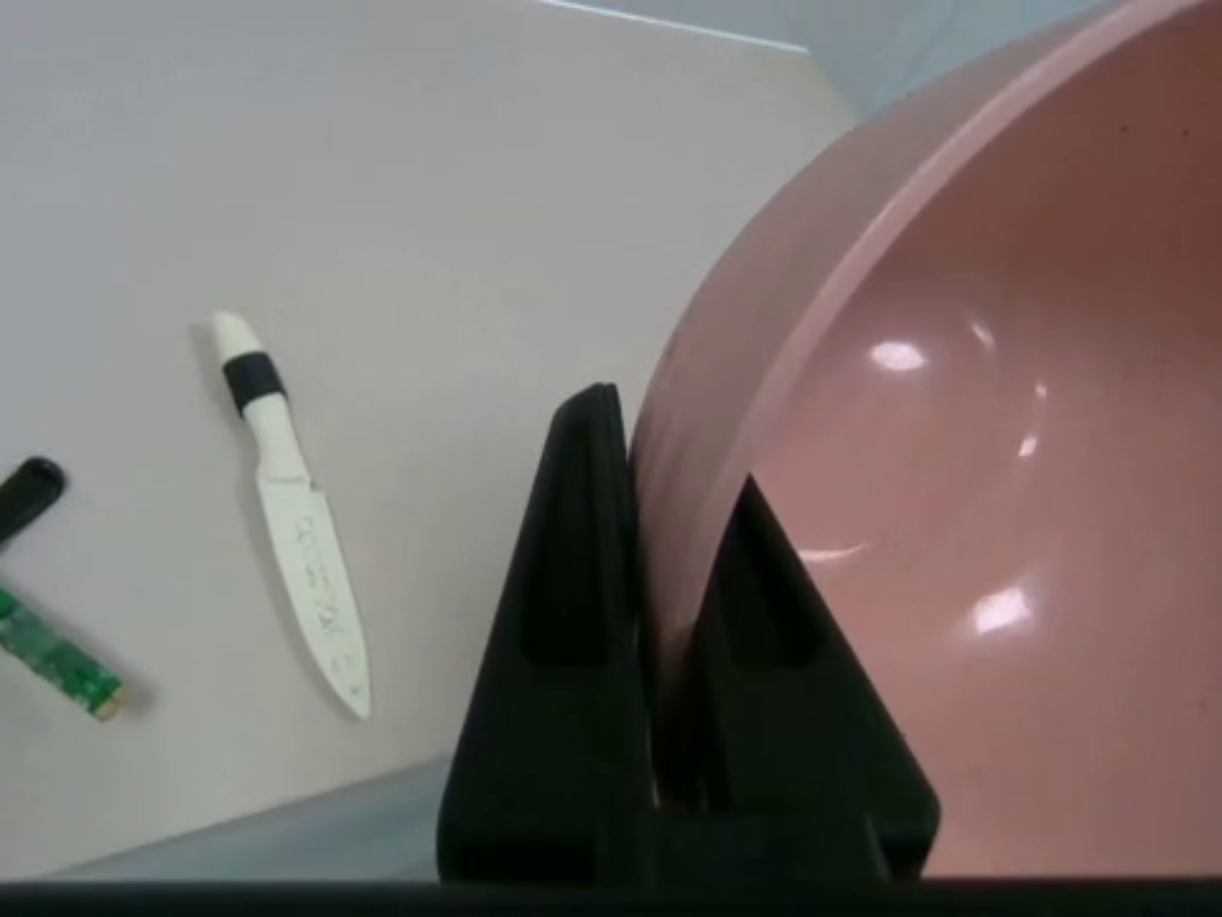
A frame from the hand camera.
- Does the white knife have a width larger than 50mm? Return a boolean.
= false
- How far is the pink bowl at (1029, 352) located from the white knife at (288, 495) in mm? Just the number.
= 300
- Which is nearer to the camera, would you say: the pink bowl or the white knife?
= pink bowl
